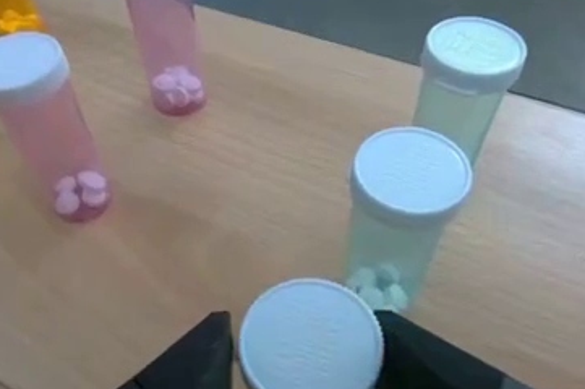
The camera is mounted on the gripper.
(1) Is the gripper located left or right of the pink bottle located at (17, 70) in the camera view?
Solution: Right.
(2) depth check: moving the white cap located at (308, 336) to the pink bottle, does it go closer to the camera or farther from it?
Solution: Farther.
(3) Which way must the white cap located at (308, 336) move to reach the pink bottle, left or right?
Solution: Left.
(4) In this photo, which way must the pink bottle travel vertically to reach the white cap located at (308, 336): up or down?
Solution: Down.
